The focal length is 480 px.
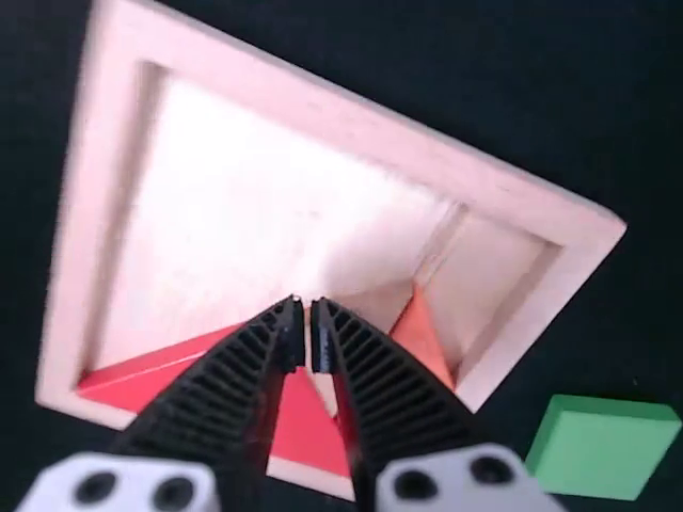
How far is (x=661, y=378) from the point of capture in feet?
0.49

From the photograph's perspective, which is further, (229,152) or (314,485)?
(314,485)

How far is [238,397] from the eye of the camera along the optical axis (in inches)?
3.69

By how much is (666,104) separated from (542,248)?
4.2 cm

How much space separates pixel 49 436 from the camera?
0.17 m

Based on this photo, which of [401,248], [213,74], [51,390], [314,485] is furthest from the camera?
[314,485]

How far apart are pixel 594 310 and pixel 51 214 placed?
0.15m

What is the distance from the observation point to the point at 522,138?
11.6 cm

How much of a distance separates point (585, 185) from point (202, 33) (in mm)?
96

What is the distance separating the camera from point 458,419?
0.09 meters

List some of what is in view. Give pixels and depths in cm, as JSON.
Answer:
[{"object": "green square", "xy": [603, 442], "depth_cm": 15.0}, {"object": "orange triangle", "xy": [422, 334], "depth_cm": 13.3}]

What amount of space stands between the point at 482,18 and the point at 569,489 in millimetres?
146

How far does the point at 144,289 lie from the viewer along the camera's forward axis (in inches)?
5.38

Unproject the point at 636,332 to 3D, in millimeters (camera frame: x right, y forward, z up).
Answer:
(88, 141, -24)

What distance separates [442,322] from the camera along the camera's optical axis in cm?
13.8

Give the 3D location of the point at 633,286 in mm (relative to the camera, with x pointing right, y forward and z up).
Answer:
(82, 134, -10)

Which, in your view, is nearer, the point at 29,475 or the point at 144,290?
the point at 144,290

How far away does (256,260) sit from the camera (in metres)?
0.13
